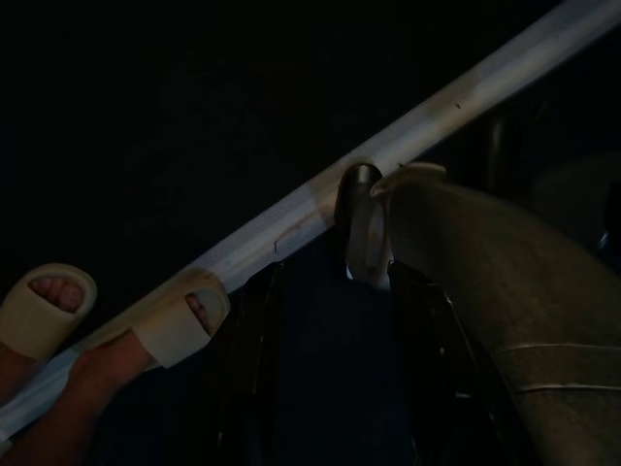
- the point at <86, 300> camera distance: 562 mm
- depth reading for the point at <535, 121>: 562 mm
- the point at <58, 303> depth (from camera): 548 mm
- the point at <201, 215> range from camera: 575 mm
- sensor-to-point at <536, 59> distance: 550 mm
